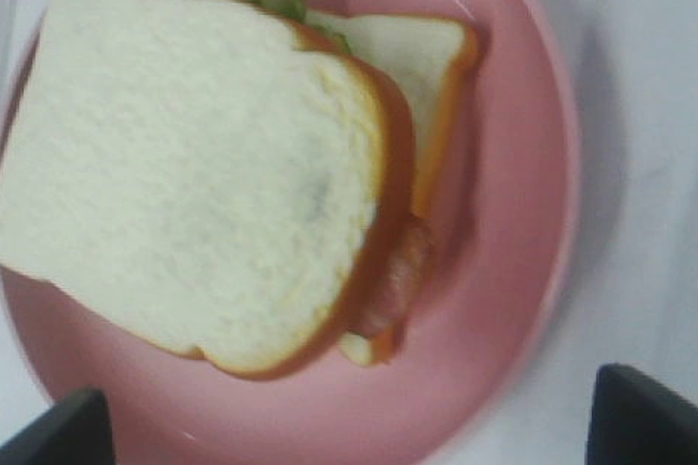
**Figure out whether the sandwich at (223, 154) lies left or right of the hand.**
Going by the photo, left.

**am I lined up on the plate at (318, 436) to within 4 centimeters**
No.

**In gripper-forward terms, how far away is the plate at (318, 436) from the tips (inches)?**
4.3 inches.

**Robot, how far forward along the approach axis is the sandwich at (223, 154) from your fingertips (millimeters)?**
105 millimeters in the pointing direction.

